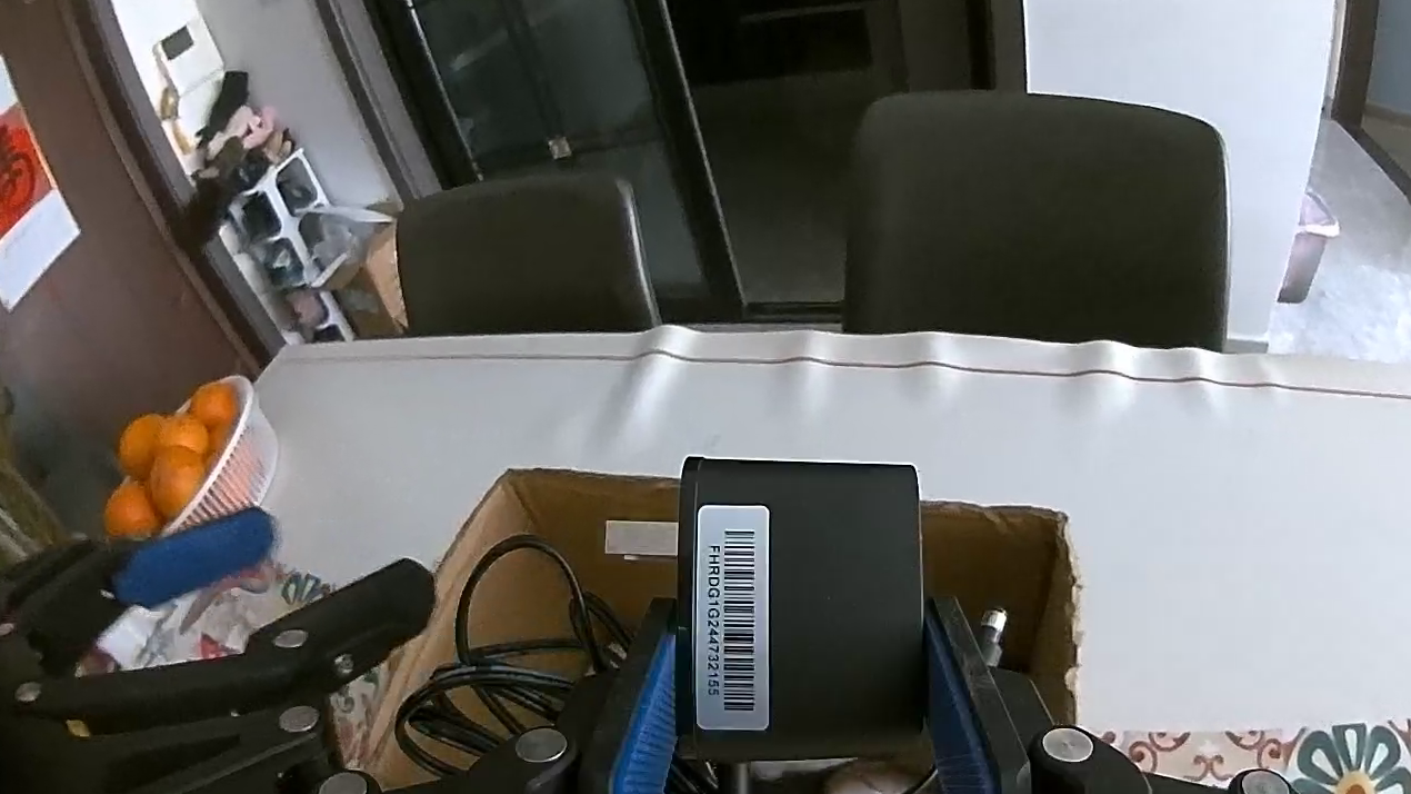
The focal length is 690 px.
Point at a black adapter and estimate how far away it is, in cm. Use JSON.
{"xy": [800, 559], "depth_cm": 11.5}
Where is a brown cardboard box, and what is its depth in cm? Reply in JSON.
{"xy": [1010, 559], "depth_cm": 23.8}
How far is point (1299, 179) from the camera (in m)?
1.036
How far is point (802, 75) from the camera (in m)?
2.966
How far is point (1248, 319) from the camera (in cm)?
131.4
